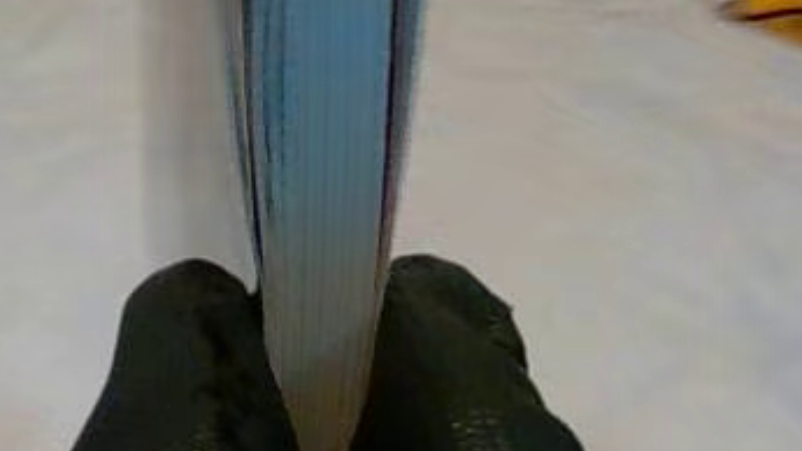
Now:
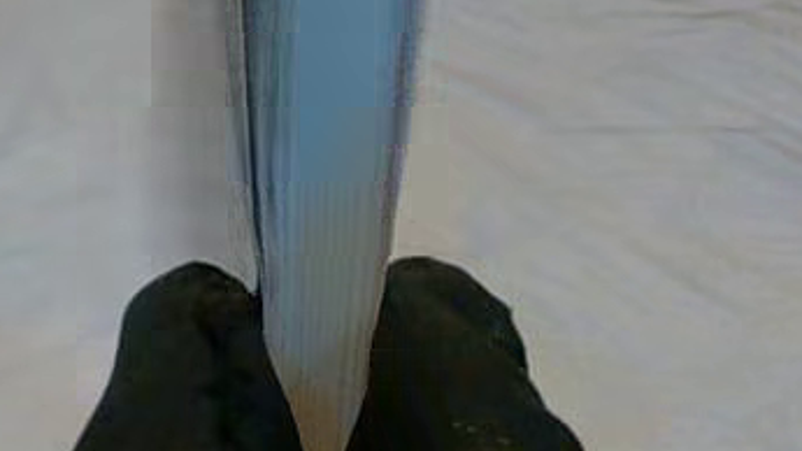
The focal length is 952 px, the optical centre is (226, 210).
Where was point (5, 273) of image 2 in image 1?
[29, 116]
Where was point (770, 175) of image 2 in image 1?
[617, 117]
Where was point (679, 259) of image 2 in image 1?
[529, 158]
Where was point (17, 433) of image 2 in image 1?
[29, 200]
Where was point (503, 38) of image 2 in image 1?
[437, 16]
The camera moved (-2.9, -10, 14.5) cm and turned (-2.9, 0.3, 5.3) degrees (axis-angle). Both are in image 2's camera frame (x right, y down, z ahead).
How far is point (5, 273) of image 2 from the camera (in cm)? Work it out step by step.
Same point in image 1: (29, 116)
Lens distortion: small
Without the rotation = (29, 116) rotated by (2.9, -0.3, -5.3) degrees = (13, 86)
Disparity in y = 86 - 273 = -187 px
Pixels from centre = 86 - 210 = -124 px
Depth = (focal length * move down - pixels from centre * move ahead) / disparity = (952 * (-10) - (-124) * 14.5) / (-187) = (-9520 - (-1798)) / (-187) = -7722 / (-187) = 41.3 cm
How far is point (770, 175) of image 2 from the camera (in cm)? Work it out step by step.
Same point in image 1: (617, 117)
Lens distortion: small
Without the rotation = (617, 117) rotated by (2.9, -0.3, -5.3) degrees = (601, 33)
Disparity in x = 601 - 770 = -169 px
Pixels from centre = 601 - 226 = 375 px
Depth = (focal length * move right - pixels from centre * move ahead) / disparity = (952 * (-2.9) - 375 * 14.5) / (-169) = (-2760.8 - 5437.5) / (-169) = -8198.3 / (-169) = 48.5 cm
